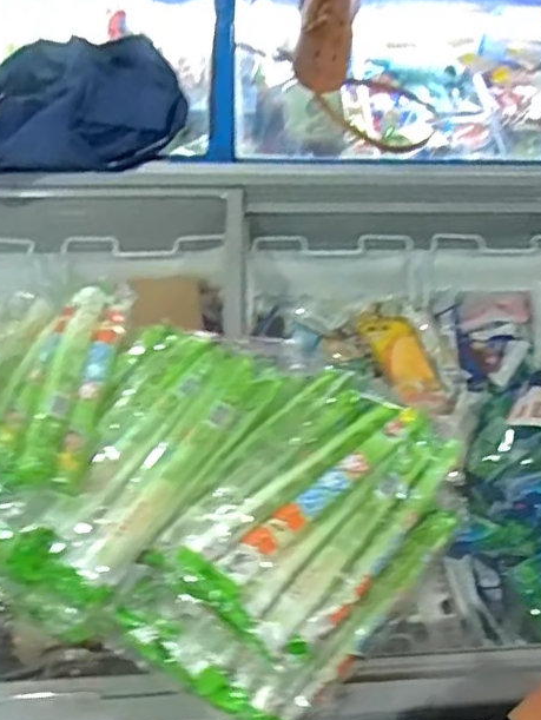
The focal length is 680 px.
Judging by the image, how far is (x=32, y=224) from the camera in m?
1.092

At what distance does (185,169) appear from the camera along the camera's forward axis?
111.6 centimetres

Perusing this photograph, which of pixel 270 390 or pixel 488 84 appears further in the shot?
pixel 488 84

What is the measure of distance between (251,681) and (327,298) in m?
0.737

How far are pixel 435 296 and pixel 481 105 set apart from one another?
2.360 ft

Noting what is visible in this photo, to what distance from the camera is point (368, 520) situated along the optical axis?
0.609 meters

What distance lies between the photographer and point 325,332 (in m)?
1.093

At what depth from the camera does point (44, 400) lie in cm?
61.7

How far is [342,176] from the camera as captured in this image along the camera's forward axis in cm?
111.6

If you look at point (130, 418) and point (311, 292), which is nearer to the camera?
point (130, 418)

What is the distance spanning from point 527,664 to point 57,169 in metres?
0.920

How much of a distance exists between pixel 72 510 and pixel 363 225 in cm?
70.3

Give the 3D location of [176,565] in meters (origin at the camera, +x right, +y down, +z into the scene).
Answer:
(-0.078, 0.172, 0.564)

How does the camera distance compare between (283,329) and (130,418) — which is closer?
(130,418)

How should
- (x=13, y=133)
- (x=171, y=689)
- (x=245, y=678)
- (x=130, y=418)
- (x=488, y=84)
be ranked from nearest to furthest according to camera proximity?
(x=245, y=678)
(x=171, y=689)
(x=130, y=418)
(x=13, y=133)
(x=488, y=84)

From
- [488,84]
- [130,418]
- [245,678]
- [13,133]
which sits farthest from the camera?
[488,84]

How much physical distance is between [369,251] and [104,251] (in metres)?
0.411

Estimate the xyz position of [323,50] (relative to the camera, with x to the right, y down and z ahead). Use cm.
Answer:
(9.1, -49.8, 117.8)

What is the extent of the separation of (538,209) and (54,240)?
2.469 ft

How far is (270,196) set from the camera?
1.097 m

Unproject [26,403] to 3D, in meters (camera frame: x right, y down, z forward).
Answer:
(-0.212, 0.041, 0.619)

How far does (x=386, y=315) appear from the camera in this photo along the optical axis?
110.8 centimetres

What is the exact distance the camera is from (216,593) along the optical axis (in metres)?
0.541
